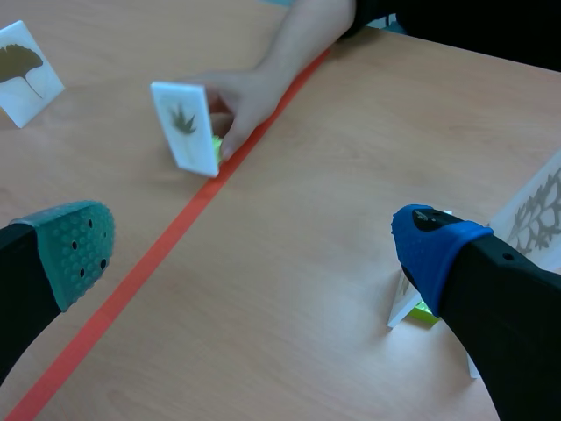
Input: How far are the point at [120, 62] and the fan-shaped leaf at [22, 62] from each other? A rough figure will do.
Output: 0.14 m
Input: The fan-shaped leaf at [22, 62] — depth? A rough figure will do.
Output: 0.43 m
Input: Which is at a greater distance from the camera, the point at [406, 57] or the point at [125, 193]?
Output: the point at [406, 57]
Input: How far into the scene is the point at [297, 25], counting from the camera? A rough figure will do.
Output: 0.42 m
